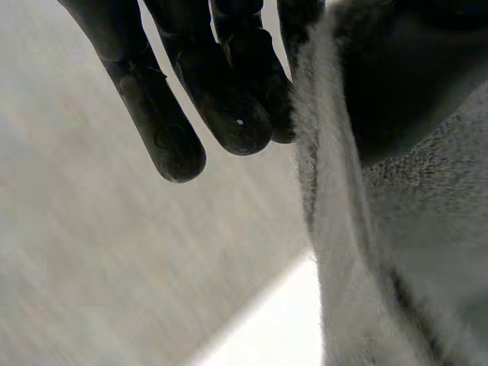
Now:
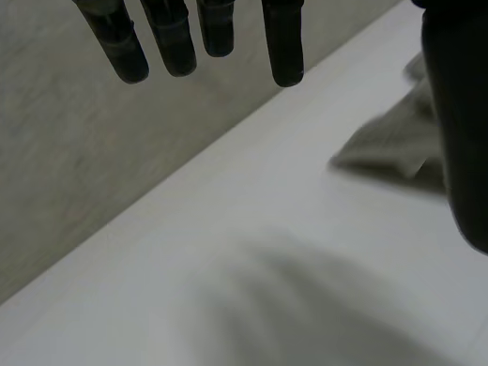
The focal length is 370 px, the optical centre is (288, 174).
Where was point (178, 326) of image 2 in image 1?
out of view
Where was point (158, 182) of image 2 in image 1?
[285, 267]
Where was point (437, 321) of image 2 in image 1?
out of view
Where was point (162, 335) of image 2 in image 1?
out of view
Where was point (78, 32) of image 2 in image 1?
[222, 149]
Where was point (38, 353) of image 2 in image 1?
out of view
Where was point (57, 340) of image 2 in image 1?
out of view
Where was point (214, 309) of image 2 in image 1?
out of view
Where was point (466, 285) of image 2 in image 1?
out of view
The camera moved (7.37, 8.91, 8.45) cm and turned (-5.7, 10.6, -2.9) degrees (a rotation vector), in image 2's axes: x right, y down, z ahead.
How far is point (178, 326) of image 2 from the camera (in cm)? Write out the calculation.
In image 1: out of view, so can't triangulate
Depth ≈ 34.3 cm
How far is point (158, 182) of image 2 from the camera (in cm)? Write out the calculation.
In image 1: (285, 267)
Lens distortion: small
Without the rotation = (285, 267) rotated by (5.7, -10.6, 2.9) degrees = (213, 228)
Disparity in x = 213 − 158 = 55 px
Pixels from centre = 213 − 288 = -75 px
Depth = (focal length × move right − pixels from centre × move ahead) / disparity = (370 × 7.37 − (-75) × 8.45) / 55 = (2726.9 − (-633.75)) / 55 = 3360.65 / 55 = 61.1 cm
